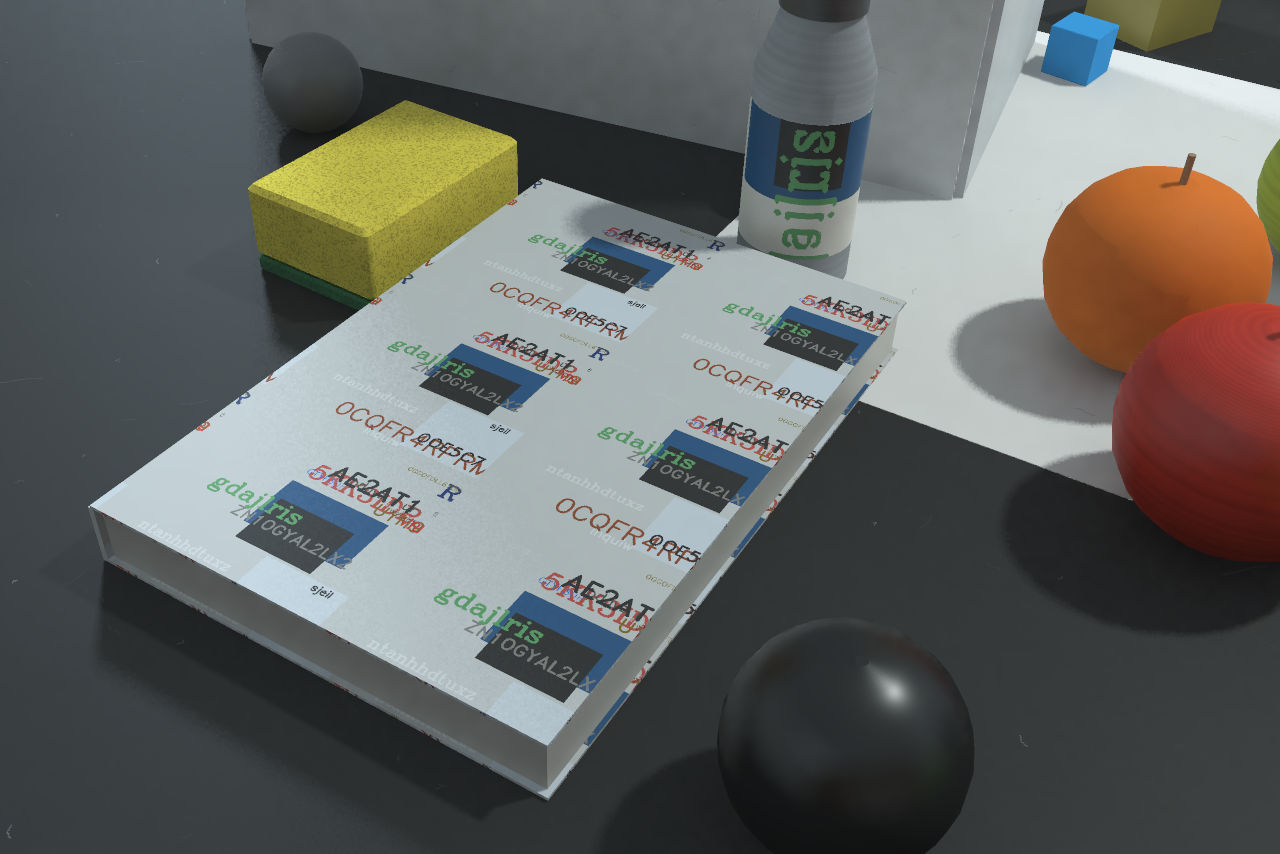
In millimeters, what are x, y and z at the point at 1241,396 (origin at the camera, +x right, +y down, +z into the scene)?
(157, -8, 353)

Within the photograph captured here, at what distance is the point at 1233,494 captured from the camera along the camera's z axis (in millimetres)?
356

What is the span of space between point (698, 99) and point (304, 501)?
28.2cm

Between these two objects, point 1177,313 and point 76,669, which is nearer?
point 76,669

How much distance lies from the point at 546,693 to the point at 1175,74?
1.633 feet

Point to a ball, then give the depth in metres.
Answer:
[312,82], 0.548 metres

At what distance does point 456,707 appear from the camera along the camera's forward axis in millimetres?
323

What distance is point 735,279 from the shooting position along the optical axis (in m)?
0.461

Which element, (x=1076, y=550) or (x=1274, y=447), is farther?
(x=1076, y=550)

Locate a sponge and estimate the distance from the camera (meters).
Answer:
(380, 201), 0.466 meters

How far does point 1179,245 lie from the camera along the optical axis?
41.8 centimetres

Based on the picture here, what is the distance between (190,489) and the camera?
369 millimetres

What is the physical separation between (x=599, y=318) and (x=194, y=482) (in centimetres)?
13.9

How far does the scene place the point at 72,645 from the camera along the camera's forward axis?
0.353 m

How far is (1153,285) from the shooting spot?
420 millimetres

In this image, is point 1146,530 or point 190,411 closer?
point 1146,530

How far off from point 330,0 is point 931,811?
476mm

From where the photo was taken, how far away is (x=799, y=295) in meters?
0.455

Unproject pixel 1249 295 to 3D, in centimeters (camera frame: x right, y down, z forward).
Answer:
(19.2, -4.1, 42.4)
